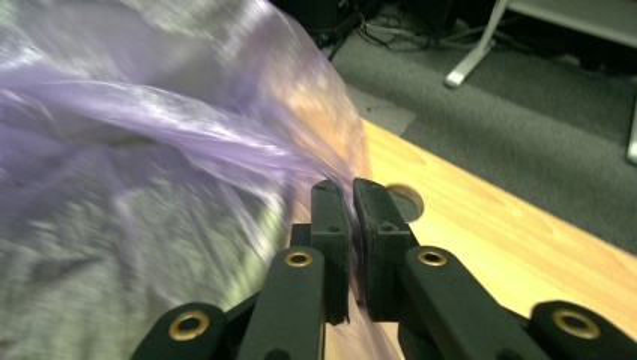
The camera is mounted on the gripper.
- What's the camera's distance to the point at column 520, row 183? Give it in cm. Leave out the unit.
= 120.3
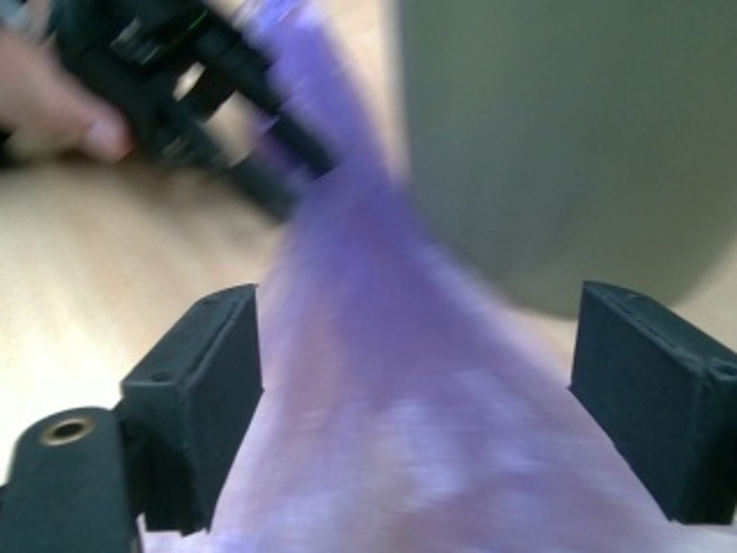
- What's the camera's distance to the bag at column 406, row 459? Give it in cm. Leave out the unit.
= 18.0
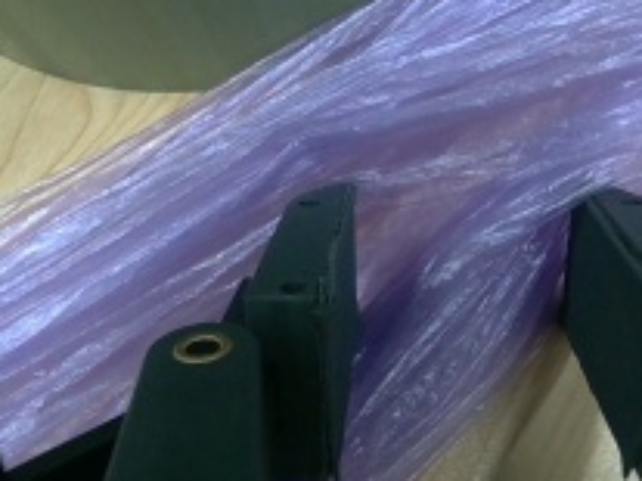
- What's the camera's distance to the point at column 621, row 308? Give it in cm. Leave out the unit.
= 7.6
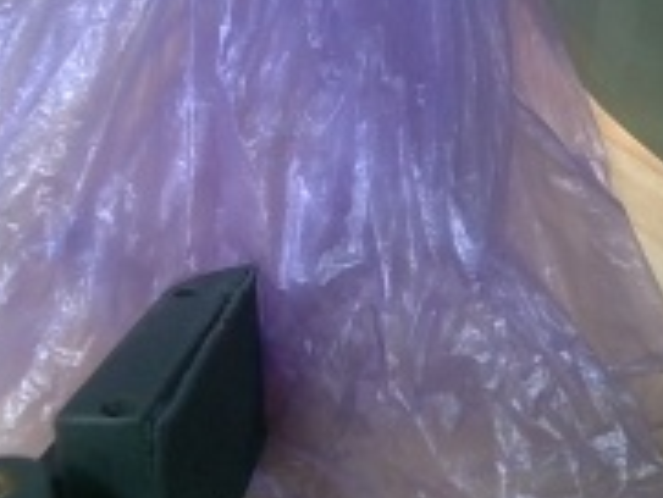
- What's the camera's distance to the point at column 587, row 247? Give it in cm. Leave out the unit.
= 9.7
